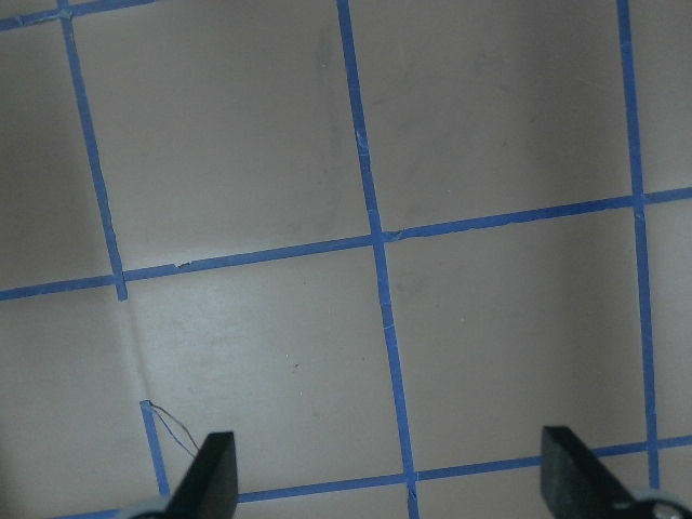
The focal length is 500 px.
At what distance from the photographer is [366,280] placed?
1.538ft

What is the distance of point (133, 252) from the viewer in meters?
0.47

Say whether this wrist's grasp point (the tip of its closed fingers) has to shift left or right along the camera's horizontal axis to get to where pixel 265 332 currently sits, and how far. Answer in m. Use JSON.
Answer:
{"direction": "left", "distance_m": 0.091}

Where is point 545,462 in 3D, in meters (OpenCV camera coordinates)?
(0.056, 0.057, 0.142)

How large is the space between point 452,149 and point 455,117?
1.11 inches

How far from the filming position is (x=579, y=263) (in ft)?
1.52

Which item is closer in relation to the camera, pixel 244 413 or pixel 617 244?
pixel 617 244

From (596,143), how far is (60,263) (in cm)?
50.3

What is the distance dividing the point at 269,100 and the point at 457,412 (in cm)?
34.1

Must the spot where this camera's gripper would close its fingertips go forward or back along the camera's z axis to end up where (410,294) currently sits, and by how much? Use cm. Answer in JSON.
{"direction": "forward", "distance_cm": 31.0}

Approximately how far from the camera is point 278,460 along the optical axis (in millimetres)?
498

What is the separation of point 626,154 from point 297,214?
0.980 feet

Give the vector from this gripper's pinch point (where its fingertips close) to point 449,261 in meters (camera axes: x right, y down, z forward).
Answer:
(0.081, -0.056, 0.304)

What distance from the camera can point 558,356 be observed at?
47.6 cm

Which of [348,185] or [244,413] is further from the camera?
[244,413]

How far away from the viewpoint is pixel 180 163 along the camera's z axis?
0.46 metres

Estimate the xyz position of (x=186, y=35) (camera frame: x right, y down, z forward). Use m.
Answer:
(-0.141, -0.196, 0.439)

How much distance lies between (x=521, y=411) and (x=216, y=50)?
0.44 m

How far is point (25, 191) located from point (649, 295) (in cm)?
58.5

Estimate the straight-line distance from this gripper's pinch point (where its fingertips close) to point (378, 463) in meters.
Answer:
0.37

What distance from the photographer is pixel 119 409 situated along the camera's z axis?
49.4 centimetres

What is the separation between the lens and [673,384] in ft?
1.57

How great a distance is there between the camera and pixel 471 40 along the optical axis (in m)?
0.43

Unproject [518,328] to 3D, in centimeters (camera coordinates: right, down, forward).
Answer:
(16.0, 6.4, 47.3)
